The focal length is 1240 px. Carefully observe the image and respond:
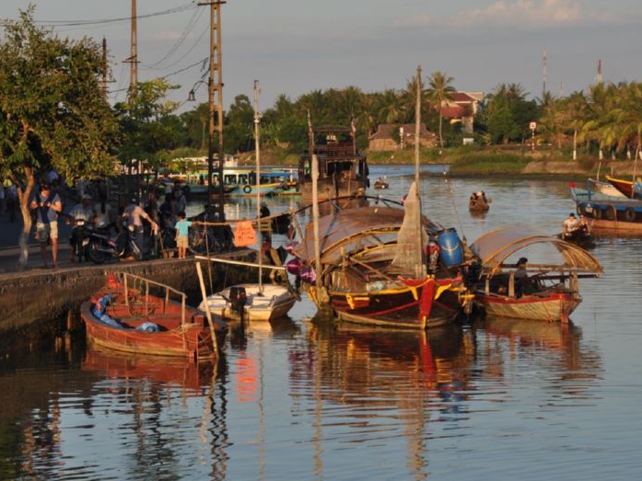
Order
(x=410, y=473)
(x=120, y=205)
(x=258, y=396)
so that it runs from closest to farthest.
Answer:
(x=410, y=473) → (x=258, y=396) → (x=120, y=205)

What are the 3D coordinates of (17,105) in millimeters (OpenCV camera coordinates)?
(-7316, -3269, 29607)

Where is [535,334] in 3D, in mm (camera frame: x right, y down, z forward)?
(5458, 2391, 31658)

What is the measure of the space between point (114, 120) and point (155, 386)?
964cm

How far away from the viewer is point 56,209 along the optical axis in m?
29.2

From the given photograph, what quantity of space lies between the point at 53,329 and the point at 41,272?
1.38 meters

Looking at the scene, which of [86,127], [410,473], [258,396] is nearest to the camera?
[410,473]

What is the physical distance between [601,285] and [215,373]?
19904mm

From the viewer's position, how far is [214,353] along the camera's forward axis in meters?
26.6

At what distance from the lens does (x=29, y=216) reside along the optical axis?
101 ft

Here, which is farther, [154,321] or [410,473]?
[154,321]

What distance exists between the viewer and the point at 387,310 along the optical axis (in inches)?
1248

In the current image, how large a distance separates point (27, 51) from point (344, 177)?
44654mm

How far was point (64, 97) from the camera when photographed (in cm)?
3088

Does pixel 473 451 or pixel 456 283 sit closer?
pixel 473 451

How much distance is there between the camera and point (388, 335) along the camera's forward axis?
31.5 m

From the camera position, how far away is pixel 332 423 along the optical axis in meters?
21.4

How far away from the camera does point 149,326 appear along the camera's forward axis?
26.8 meters

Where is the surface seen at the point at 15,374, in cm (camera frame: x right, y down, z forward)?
(-632, 278, 2539)

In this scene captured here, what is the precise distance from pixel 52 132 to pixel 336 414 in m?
12.1

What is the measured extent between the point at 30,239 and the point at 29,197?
19.8 feet

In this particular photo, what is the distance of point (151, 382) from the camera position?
24.8 meters

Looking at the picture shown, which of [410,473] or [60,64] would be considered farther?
[60,64]
